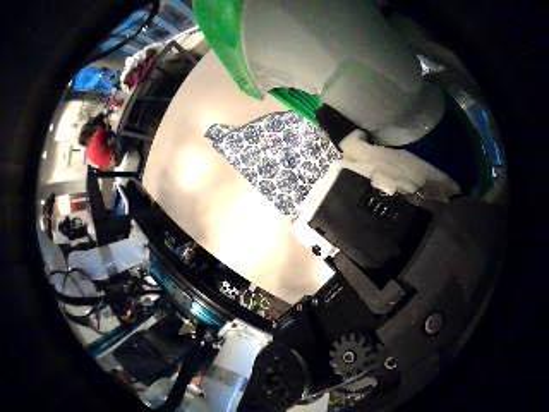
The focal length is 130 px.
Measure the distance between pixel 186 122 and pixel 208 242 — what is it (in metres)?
0.342

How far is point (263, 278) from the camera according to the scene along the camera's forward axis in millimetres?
278

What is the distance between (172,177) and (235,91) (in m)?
0.289

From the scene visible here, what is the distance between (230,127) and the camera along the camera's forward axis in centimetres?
24.0

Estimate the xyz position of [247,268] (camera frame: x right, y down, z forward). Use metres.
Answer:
(-0.060, 0.155, 0.283)

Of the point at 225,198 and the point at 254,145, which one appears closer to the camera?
the point at 254,145

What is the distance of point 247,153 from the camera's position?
0.230 metres

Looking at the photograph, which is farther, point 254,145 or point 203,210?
point 203,210

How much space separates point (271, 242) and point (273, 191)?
110mm

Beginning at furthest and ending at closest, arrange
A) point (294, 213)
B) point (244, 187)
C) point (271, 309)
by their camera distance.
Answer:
1. point (271, 309)
2. point (244, 187)
3. point (294, 213)

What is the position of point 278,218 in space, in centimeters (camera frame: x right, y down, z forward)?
(1.1, 3.2, 25.8)

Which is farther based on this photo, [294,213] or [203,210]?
[203,210]

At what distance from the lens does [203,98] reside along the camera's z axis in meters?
0.272

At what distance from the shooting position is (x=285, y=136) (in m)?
0.219

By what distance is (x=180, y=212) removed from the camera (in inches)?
12.28

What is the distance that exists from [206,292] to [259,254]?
0.193 metres

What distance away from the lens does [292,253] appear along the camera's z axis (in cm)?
25.8

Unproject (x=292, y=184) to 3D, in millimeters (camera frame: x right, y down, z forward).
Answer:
(32, -32, 219)

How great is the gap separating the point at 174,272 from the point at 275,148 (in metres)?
0.414

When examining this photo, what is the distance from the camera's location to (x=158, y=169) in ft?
1.061

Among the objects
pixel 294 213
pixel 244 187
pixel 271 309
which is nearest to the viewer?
pixel 294 213

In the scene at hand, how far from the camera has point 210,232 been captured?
296 mm

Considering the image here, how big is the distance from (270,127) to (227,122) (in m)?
0.121
